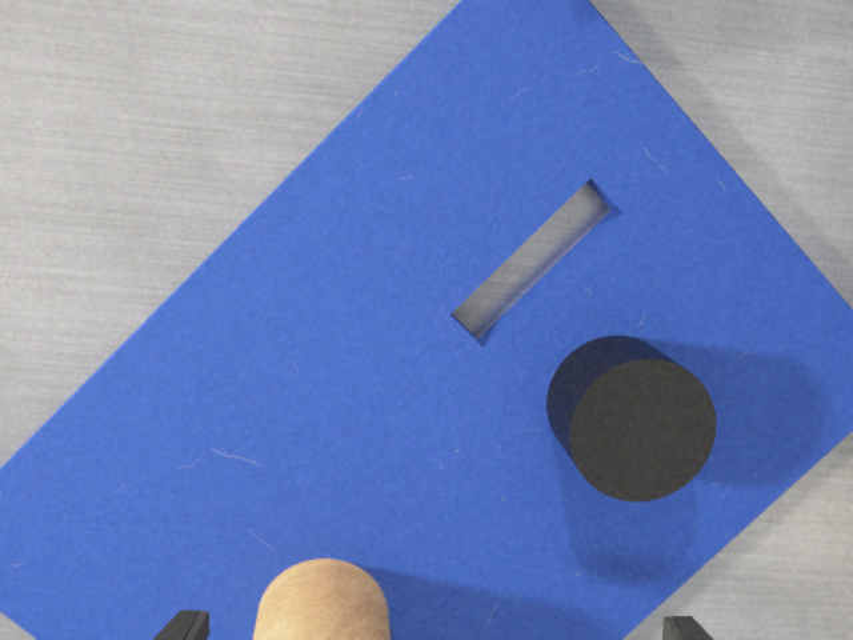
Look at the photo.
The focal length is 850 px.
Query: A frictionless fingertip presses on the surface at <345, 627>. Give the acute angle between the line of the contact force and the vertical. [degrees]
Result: 90
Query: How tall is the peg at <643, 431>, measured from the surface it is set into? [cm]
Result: 2
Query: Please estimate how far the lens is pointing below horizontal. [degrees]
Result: 77
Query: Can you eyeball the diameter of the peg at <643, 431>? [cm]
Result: 3
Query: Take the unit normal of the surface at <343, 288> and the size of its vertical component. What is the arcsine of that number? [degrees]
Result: 90
